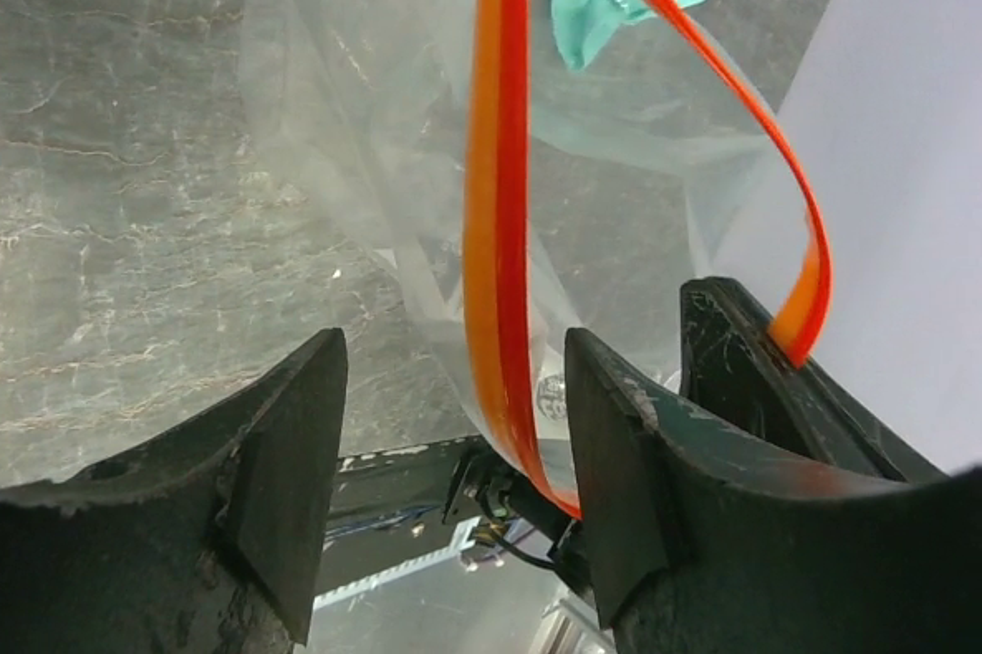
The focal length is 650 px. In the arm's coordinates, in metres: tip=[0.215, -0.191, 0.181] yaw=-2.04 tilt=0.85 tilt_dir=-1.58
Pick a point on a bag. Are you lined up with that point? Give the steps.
Bag: pixel (370, 110)
Spot straight below the gripper: (144, 152)
Gap right in the image ≈ 0.110 m
Gap up in the image ≈ -0.009 m (as if seen from straight overhead; perspective puts the point's pixel above the landing spot)
Image right, in the arm's axes = (cos(yaw), sin(yaw)) = (cos(-2.04), sin(-2.04)) = (-0.452, -0.892)
Image up, in the arm's axes = (-sin(yaw), cos(yaw)) = (0.892, -0.452)
Move = gap right × image right + gap up × image up = 0.110 × (-0.452, -0.892) + (-0.009) × (0.892, -0.452) = (-0.058, -0.094) m
Goal = tip + move = (0.215, -0.191) + (-0.058, -0.094) = (0.157, -0.285) m
Length of the move = √((-0.058)² + (-0.094)²) = 0.110 m
Lined up (within 0.02 m)? 0.110 ≥ 0.02, so no
